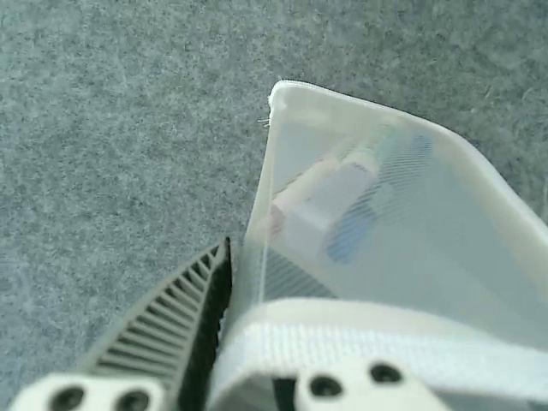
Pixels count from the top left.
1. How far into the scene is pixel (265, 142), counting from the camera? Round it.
It's 24 centimeters away.
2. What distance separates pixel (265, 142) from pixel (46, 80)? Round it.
The distance is about 13 centimeters.
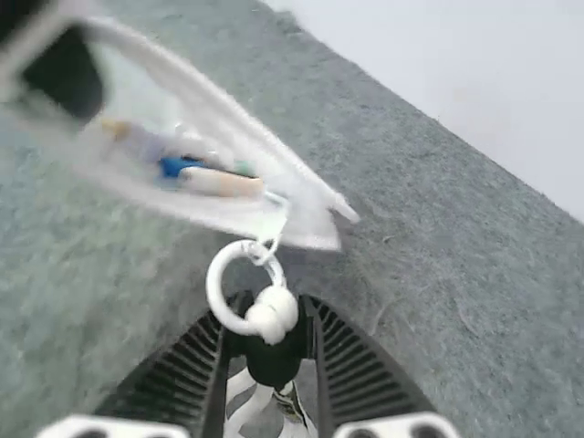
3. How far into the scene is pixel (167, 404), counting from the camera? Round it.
It's 8 centimeters away.
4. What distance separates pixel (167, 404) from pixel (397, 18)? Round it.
The distance is about 38 centimeters.
